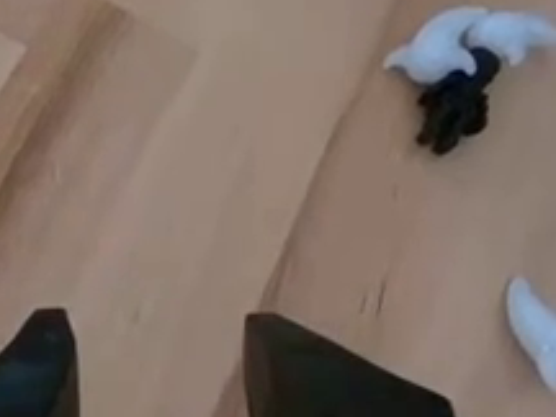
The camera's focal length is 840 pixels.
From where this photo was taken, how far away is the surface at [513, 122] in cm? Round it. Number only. 28
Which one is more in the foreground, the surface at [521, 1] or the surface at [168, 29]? surface at [168, 29]
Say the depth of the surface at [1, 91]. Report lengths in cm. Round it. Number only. 23
